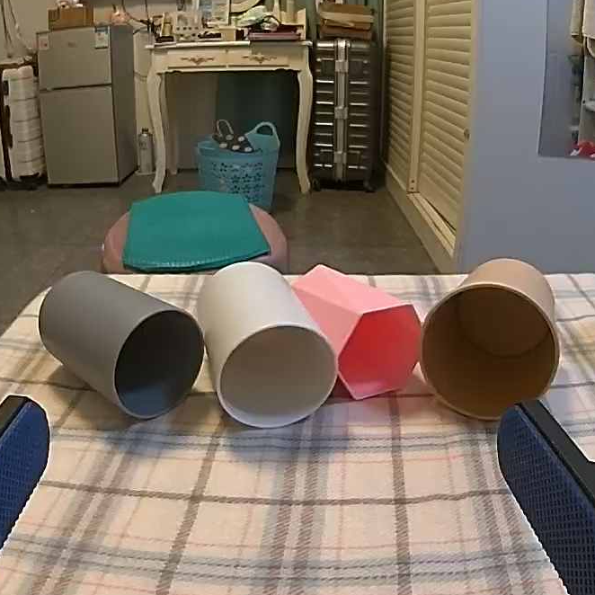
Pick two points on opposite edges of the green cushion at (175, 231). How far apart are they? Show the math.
Physical span ~ 18.3 cm
Endpoints: (126, 236), (258, 225)
Span in pixels = sqrt((258 - 126)**2 + (236 - 225)**2) = 132 px
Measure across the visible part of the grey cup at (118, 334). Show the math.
Physical span ~ 11.3 cm
Endpoints: (52, 286), (190, 387)
Span in pixels = sqrt((190 - 52)**2 + (387 - 286)**2) = 171 px
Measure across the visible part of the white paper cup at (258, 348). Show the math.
Physical span ~ 10.9 cm
Endpoints: (209, 277), (305, 416)
Span in pixels = sqrt((305 - 209)**2 + (416 - 277)**2) = 169 px
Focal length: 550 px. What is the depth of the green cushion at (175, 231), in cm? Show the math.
Distance = focal length * physical span / span in pixels = 550 * 18.3 / 132 = 76.2 cm
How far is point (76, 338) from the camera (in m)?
0.32
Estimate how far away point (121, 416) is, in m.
0.32
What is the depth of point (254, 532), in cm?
24.1
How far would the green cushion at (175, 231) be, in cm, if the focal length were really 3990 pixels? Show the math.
Distance = focal length * physical span / span in pixels = 3990 * 18.3 / 132 = 553.2 cm
